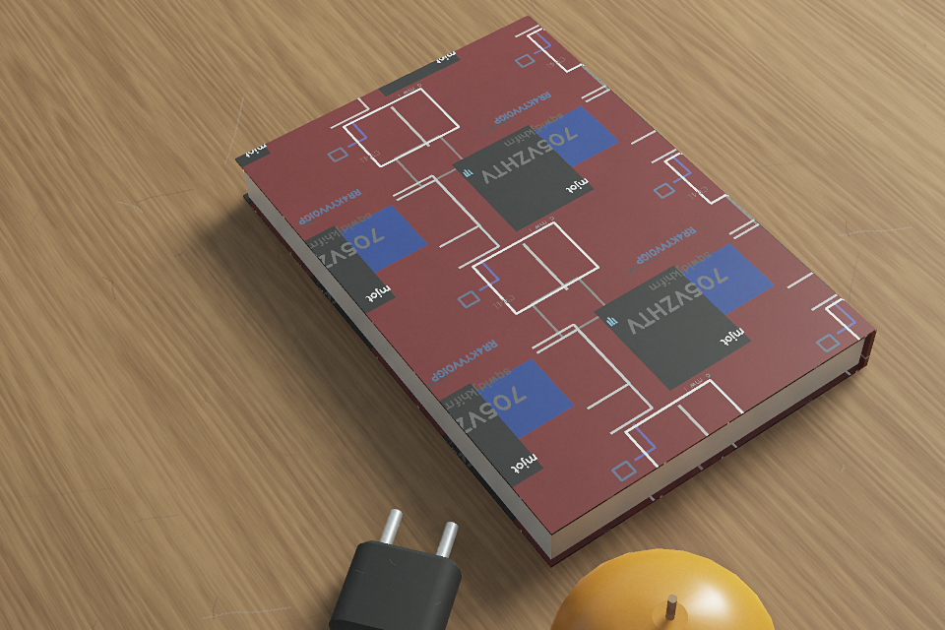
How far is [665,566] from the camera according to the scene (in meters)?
0.435

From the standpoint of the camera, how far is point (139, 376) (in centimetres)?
55.6

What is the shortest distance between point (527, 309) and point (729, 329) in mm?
70

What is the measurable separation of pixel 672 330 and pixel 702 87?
14.7 cm

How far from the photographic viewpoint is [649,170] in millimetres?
582

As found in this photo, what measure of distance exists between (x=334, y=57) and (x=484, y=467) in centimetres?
22.3

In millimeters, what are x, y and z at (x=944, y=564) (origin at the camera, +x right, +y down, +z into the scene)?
(152, 80, 499)

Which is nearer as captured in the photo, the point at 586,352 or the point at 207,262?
the point at 586,352

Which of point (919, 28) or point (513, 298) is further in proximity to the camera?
point (919, 28)

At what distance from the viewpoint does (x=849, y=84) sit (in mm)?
639

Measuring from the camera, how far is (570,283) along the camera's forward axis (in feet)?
1.802

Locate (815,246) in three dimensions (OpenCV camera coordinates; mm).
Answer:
(129, -26, 584)

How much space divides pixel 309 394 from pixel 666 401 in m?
0.127

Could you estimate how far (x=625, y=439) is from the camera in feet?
1.664

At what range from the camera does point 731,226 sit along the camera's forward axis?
563 millimetres

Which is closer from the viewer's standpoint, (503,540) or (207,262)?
(503,540)

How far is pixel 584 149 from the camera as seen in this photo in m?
0.590
